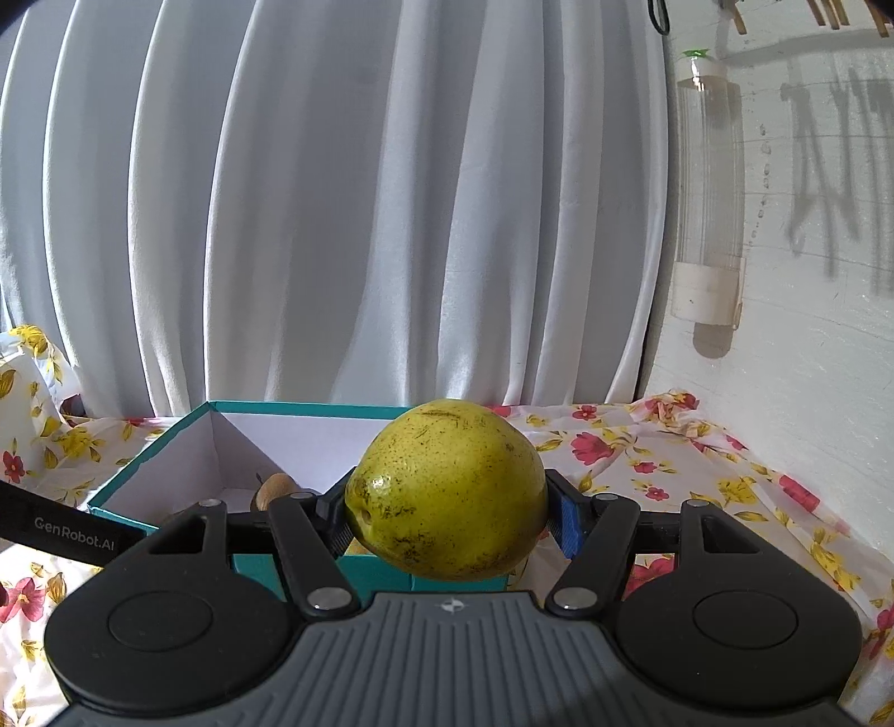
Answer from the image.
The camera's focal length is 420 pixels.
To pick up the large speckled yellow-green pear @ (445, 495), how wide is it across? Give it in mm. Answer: ~51 millimeters
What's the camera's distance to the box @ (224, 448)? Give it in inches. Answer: ~15.6 inches
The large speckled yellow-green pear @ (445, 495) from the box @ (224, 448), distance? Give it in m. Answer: ~0.392 meters
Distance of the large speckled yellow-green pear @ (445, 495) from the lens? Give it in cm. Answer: ~9.3 centimeters
